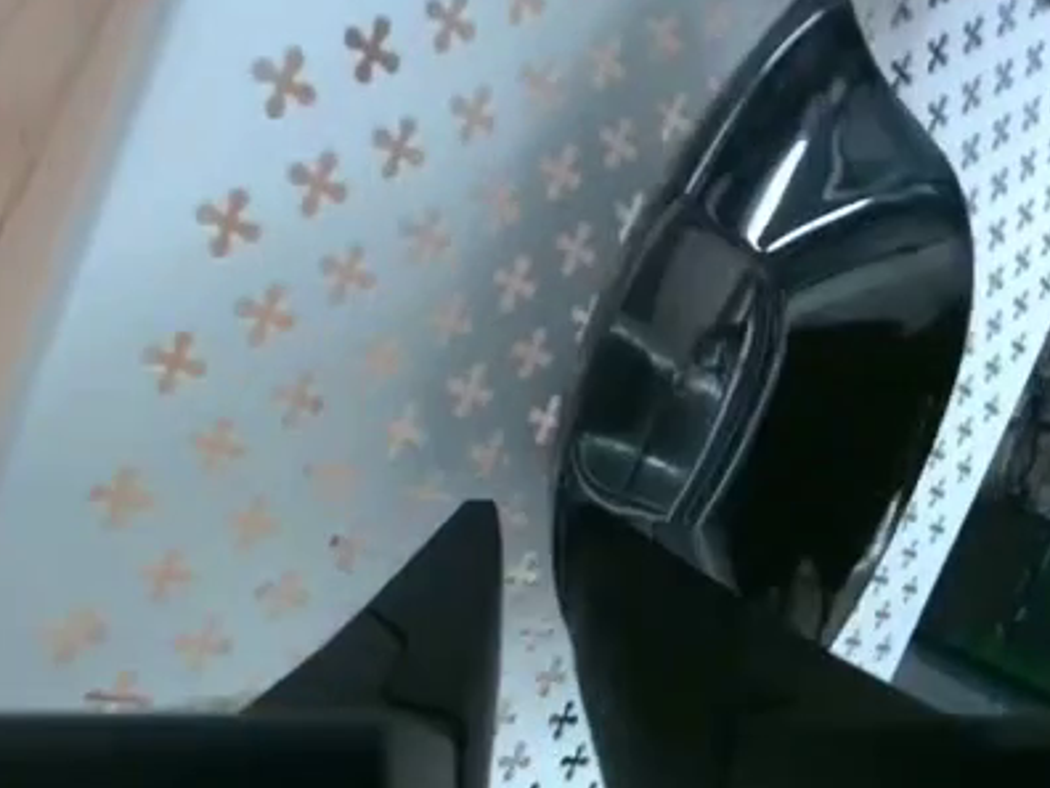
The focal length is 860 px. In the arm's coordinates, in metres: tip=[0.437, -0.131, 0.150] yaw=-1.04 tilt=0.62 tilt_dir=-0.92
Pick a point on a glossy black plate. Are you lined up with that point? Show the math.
Glossy black plate: at (786, 330)
Where the gripper would land if lowered vertically: (463, 493)
Offset right in the image ≈ 0.046 m
Offset up in the image ≈ 0.021 m
Image right, in the arm's axes = (cos(yaw), sin(yaw)) = (cos(-1.04), sin(-1.04)) = (0.506, -0.862)
Image up, in the arm's axes = (-sin(yaw), cos(yaw)) = (0.862, 0.506)
Move = offset right × image right + offset up × image up = 0.046 × (0.506, -0.862) + 0.021 × (0.862, 0.506) = (0.041, -0.029) m
Target = tip + move = (0.437, -0.131) + (0.041, -0.029) = (0.478, -0.160) m
Distance to move = √(0.041² + (-0.029)²) = 0.050 m
Lined up (within 0.02 m)? 0.050 ≥ 0.02, so no
